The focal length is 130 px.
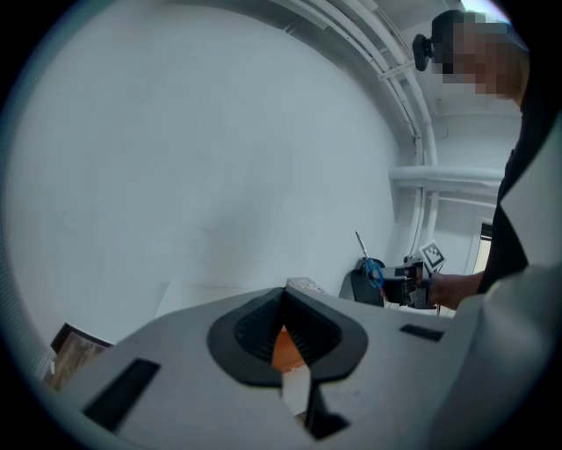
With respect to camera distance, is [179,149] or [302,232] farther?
[302,232]

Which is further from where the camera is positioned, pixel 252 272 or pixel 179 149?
pixel 252 272

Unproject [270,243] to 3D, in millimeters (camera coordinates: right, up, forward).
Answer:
(-55, -101, 700)

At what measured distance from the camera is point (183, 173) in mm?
463

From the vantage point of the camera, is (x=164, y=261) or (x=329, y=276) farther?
(x=329, y=276)

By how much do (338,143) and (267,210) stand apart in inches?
27.13

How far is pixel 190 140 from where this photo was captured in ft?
1.451

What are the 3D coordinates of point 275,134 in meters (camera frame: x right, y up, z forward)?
(-0.030, 0.461, 0.603)

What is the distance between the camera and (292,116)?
0.621m

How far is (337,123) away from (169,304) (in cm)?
139.2

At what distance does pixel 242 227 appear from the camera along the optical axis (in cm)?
62.0

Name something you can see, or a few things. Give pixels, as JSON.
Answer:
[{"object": "container", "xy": [283, 344]}]

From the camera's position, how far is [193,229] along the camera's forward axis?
1.717ft

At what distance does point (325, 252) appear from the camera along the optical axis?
2.959 ft

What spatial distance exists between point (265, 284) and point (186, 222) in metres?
0.531

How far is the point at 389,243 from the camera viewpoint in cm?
146.7

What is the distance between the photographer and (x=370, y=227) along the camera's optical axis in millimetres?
1135

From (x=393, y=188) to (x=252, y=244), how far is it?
1.733 metres
